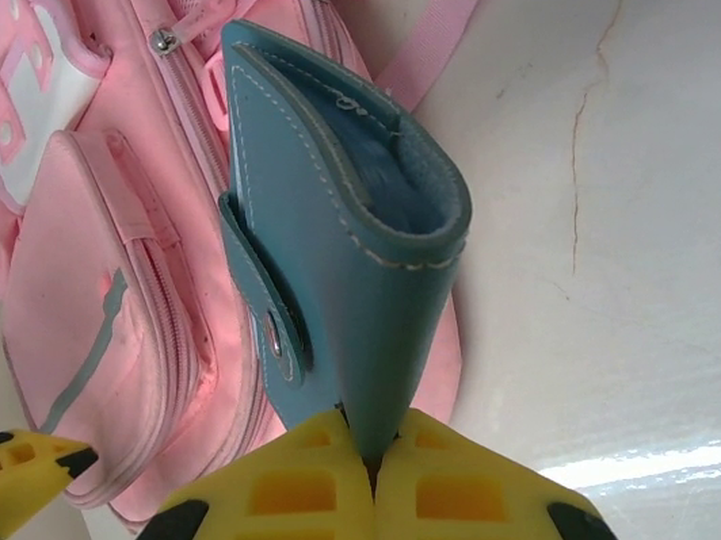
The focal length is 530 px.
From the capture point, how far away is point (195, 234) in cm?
22.1

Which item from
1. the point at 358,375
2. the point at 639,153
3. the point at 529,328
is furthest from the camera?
the point at 529,328

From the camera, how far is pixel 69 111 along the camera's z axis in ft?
0.855

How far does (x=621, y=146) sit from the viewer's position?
19.4cm

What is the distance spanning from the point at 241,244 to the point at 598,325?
161 mm

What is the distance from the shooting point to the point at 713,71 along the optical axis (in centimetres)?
17.0

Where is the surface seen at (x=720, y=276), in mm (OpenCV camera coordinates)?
(126, 2, 183)

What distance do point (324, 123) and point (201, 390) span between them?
191 millimetres

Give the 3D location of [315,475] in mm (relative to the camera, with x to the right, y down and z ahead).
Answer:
(-6, 28, 73)

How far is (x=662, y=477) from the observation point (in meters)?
0.212

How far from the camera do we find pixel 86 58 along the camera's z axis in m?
0.243

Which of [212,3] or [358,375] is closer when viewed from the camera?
[358,375]

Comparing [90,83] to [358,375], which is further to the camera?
[90,83]

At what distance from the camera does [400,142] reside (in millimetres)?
78

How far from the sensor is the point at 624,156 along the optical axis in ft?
0.637

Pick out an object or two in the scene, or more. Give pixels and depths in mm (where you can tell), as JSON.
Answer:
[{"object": "student bag", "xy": [87, 279]}, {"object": "blue wallet", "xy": [343, 291], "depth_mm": 69}]

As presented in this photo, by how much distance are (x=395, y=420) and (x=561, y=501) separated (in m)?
0.024

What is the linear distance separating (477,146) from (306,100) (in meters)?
0.167
